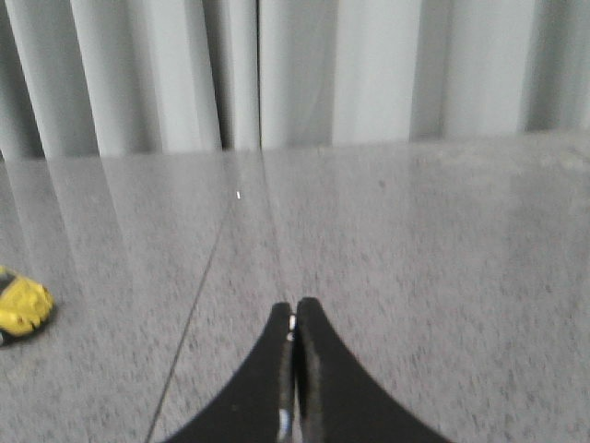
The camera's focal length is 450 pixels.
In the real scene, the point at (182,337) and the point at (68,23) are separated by 0.587 meters, point to point.
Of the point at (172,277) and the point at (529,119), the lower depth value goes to the point at (172,277).
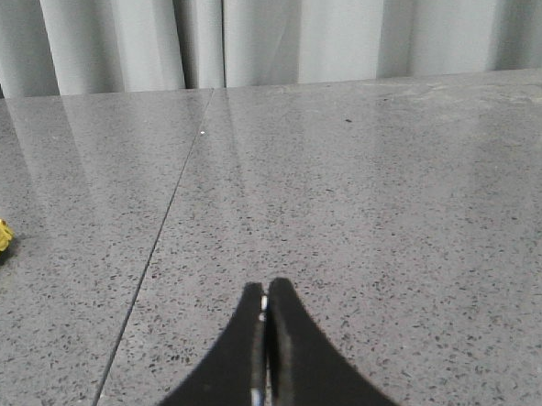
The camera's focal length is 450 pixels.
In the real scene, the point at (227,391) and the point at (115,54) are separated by 0.683 meters, point to point.
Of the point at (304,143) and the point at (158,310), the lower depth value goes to the point at (158,310).
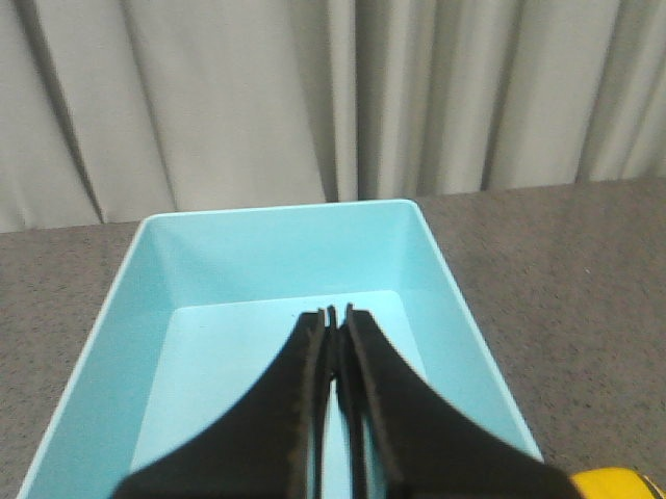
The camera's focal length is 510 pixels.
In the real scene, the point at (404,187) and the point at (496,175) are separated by 0.135 meters, point to point.
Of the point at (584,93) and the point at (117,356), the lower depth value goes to the point at (117,356).
